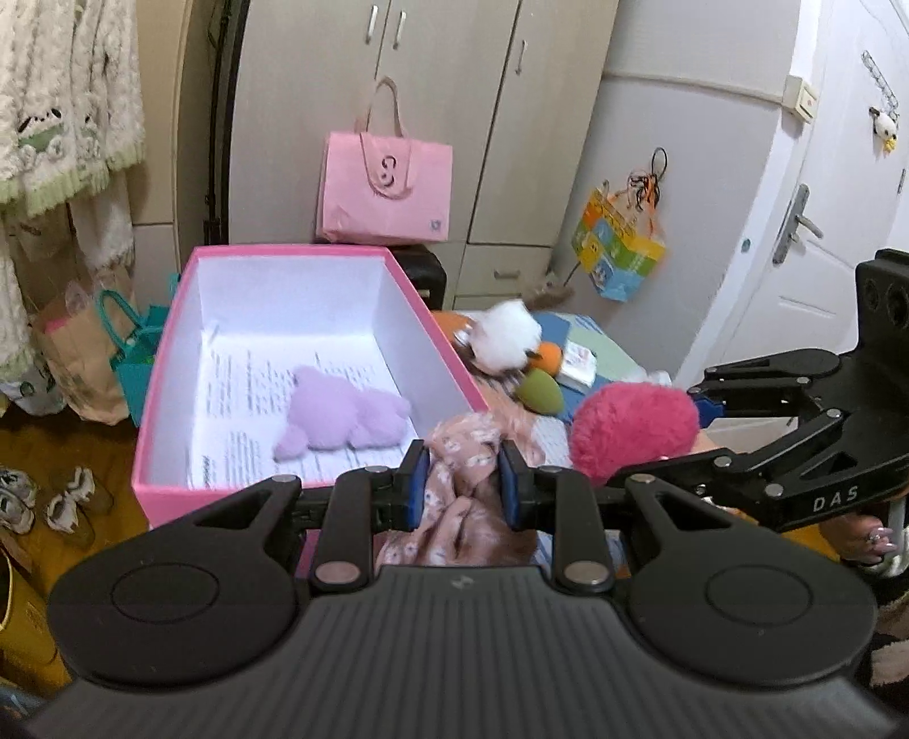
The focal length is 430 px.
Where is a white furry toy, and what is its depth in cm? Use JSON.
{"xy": [506, 335], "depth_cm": 43.8}
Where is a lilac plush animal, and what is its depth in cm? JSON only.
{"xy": [329, 414], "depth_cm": 32.0}
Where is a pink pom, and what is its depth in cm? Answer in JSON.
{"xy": [626, 424], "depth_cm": 17.4}
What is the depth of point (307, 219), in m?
1.016
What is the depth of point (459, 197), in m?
1.165
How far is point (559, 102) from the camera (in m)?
1.092
